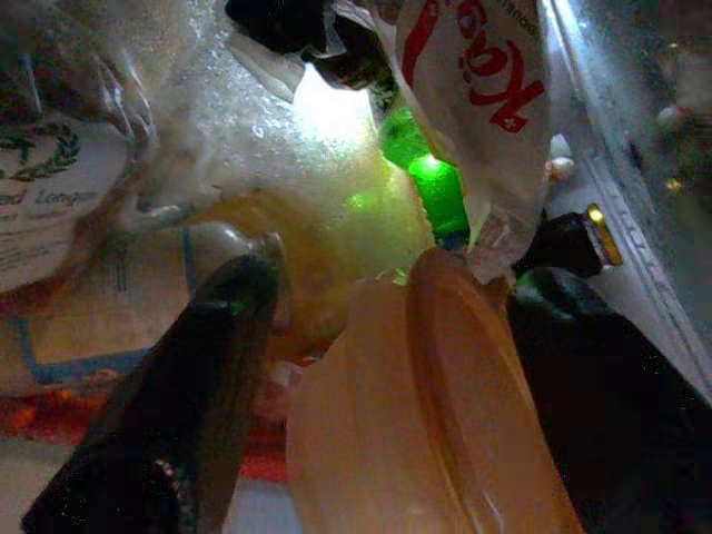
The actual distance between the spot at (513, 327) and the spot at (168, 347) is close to 68 mm.
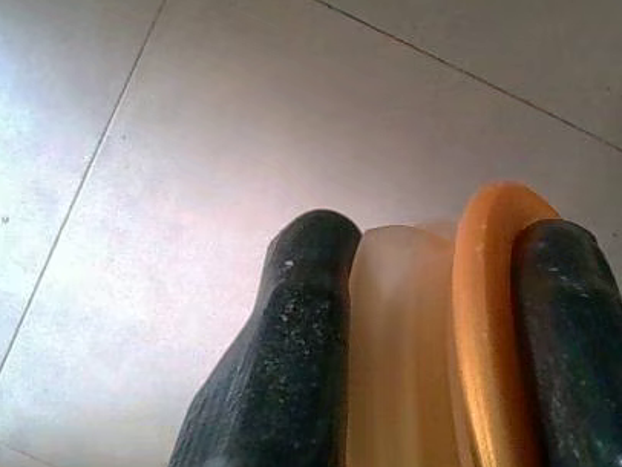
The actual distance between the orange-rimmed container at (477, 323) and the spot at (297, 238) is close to 30 mm.
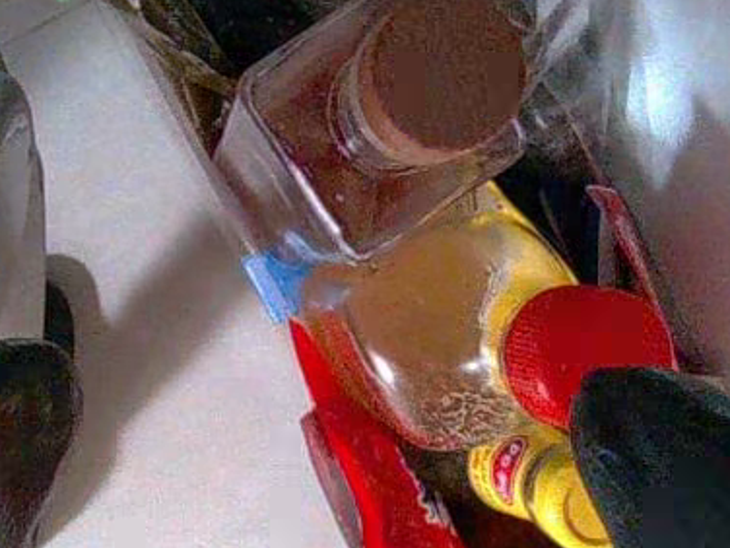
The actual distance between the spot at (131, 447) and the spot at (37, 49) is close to 309 mm.
